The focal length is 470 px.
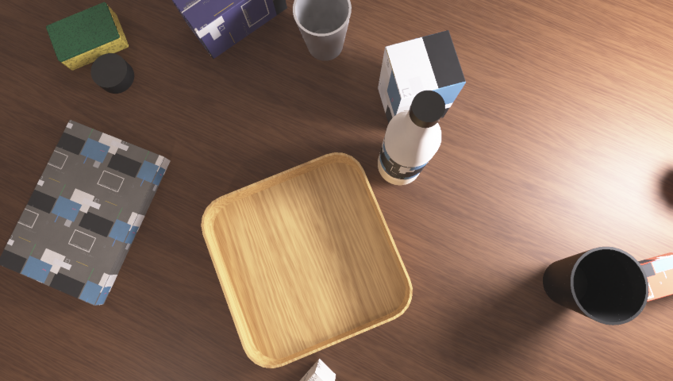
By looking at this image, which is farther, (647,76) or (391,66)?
(647,76)

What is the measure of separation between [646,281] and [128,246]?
0.627m

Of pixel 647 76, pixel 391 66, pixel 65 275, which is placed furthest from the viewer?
pixel 647 76

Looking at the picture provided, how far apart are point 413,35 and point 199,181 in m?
0.368

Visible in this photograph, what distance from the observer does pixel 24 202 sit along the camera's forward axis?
0.646 meters

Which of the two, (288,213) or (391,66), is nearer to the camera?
(391,66)

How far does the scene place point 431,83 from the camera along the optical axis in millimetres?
529

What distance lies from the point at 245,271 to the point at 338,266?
0.123 meters

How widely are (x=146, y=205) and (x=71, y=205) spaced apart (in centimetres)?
9.6

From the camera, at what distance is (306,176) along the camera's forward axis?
25.21 inches

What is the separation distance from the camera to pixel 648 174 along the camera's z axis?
0.634 metres

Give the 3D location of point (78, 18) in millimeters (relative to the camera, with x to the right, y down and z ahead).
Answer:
(-360, -240, 653)

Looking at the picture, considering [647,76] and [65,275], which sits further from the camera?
[647,76]

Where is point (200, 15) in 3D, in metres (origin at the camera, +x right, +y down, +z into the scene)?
(-0.175, -0.225, 0.602)

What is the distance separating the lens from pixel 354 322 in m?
0.607

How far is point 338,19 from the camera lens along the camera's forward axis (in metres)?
0.642

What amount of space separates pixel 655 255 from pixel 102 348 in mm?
734

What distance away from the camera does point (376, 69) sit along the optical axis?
2.189 ft

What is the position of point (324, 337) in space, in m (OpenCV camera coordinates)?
(-0.016, 0.190, 0.605)

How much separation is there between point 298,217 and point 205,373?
233mm

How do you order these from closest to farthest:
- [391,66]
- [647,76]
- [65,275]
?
[391,66] < [65,275] < [647,76]

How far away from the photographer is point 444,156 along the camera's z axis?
2.113 ft

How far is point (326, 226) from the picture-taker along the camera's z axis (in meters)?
0.628
